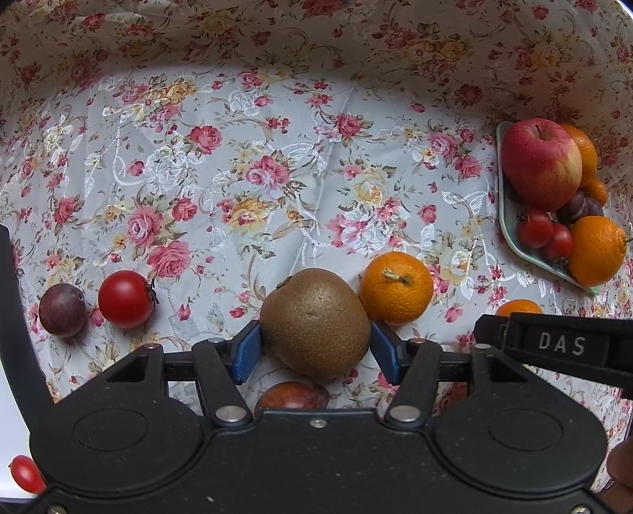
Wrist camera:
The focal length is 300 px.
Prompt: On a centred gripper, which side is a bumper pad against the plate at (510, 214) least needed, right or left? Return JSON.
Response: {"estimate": "left"}

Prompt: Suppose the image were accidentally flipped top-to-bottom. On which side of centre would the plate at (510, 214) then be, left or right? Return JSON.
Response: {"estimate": "right"}

